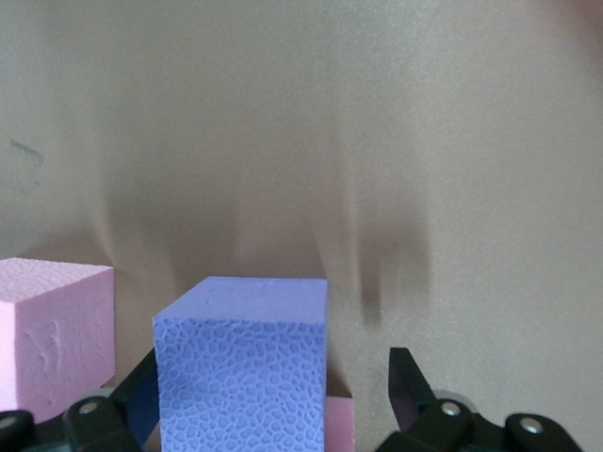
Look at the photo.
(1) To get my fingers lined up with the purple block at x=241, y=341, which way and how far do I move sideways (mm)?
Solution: Left by 11 mm.
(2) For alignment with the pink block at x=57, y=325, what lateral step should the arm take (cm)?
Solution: Left by 9.6 cm.
